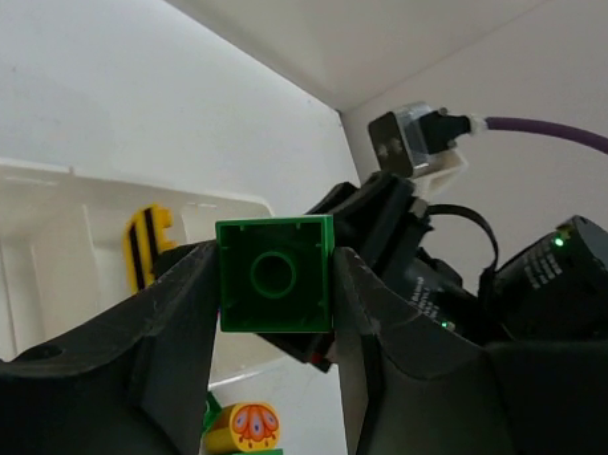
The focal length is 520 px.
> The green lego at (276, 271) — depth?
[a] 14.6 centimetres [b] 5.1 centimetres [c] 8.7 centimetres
a
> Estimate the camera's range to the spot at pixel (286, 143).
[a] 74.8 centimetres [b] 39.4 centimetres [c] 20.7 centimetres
a
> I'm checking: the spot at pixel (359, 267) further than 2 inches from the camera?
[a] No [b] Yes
b
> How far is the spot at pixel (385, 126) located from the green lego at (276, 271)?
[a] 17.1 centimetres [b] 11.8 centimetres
a
